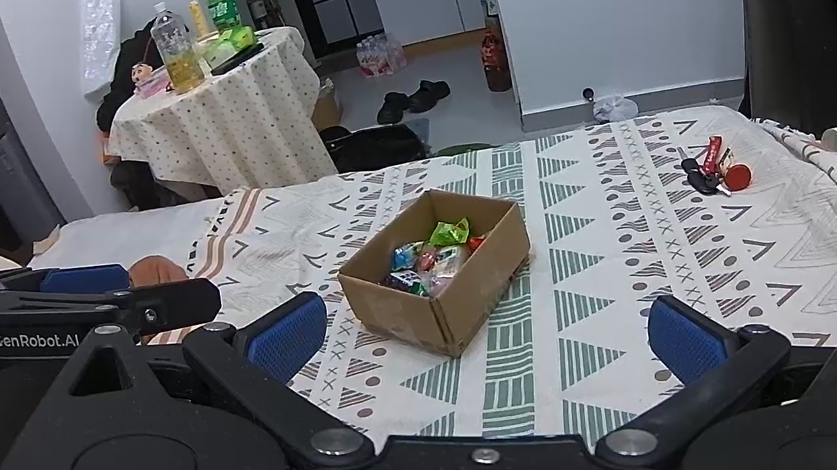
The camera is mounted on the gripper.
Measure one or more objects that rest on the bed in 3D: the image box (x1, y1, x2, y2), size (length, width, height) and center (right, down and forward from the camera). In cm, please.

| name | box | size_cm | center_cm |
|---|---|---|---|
| brown cardboard box | [338, 190, 530, 357] | [22.3, 18.1, 9.9] | [2.8, 4.0, 64.5] |

